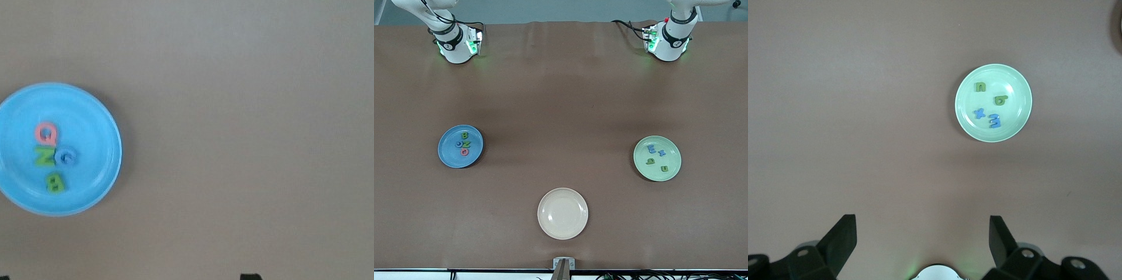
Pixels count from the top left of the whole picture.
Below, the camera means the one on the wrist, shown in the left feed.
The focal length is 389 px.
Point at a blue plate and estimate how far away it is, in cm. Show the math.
Pixel: (9, 161)
Opposite edges: (53, 83), (53, 215)
Size in pixels = 215 - 83 = 132 px
Real size ~ 19.8 cm
Distance = focal length * real size / size in pixels = 389 * 19.8 / 132 = 58.4 cm
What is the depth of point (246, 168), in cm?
60.6
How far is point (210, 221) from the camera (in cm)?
62.2
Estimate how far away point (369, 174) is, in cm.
61.5
